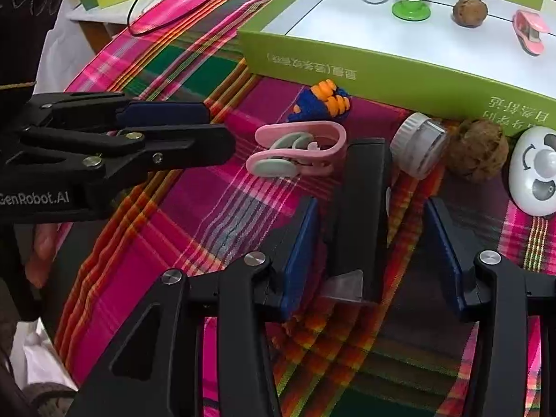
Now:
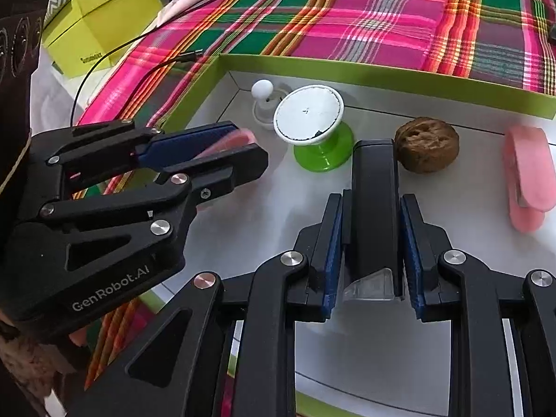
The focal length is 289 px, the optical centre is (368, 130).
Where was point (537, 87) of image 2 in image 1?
hidden
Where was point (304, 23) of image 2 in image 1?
out of view
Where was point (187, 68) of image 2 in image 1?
out of view
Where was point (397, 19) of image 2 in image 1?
out of view
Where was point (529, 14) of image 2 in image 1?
out of view
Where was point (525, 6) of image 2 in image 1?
out of view
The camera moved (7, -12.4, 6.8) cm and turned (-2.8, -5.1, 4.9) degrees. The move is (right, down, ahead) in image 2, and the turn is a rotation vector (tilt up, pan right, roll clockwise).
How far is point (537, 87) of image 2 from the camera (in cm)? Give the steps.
Same point in image 1: hidden, so can't triangulate
Depth ≈ 16.1 cm
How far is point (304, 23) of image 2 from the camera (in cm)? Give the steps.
Same point in image 1: out of view, so can't triangulate
Depth ≈ 23.3 cm
